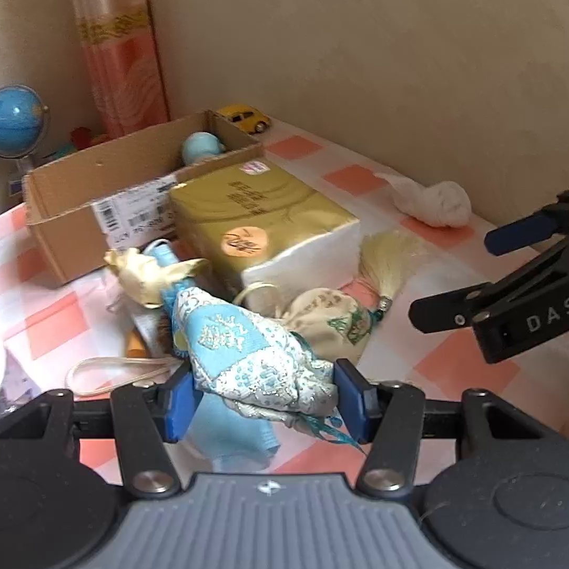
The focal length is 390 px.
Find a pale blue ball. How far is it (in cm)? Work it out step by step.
Pixel: (201, 145)
Edges: (181, 152), (220, 141)
Span in pixels = √((220 − 181)² + (152 − 141)²) = 41 px
Physical span ≈ 4.5 cm
Depth = focal length × physical span ÷ span in pixels = 390 × 4.5 ÷ 41 = 42.8 cm
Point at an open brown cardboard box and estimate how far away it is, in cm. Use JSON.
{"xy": [73, 198], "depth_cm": 40.4}
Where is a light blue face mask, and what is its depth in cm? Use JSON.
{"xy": [229, 433], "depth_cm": 18.9}
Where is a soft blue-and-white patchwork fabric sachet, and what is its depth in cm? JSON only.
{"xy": [257, 356], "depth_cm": 13.7}
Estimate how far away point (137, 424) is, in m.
0.079
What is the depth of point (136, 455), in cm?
6.7
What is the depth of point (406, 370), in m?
0.236
